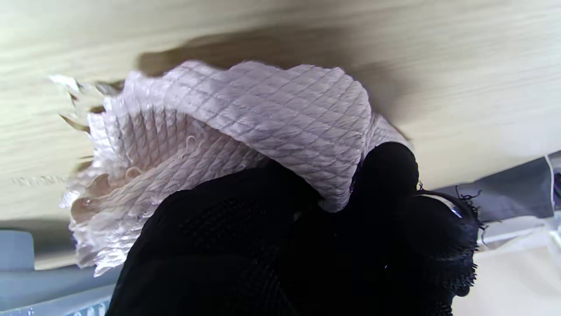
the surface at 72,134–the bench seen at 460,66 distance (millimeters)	151
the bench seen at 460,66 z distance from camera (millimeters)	95
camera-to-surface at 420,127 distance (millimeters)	150
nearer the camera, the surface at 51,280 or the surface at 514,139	surface at 51,280
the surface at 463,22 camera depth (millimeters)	74
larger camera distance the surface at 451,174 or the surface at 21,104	surface at 451,174
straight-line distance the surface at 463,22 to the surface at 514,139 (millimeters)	245
